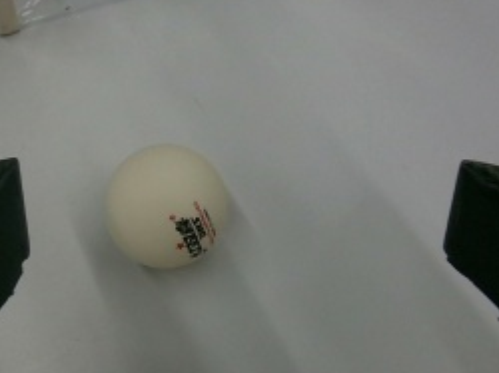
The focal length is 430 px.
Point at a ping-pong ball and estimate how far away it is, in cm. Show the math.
Pixel: (168, 198)
Edges: (167, 146), (167, 268)
Span in pixels = 268 - 146 = 122 px
Real span ≈ 3.7 cm
Depth = focal length × real span / span in pixels = 430 × 3.7 / 122 = 13.0 cm
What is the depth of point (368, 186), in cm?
17.2
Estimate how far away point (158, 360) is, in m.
0.136
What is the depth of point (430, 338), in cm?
14.3
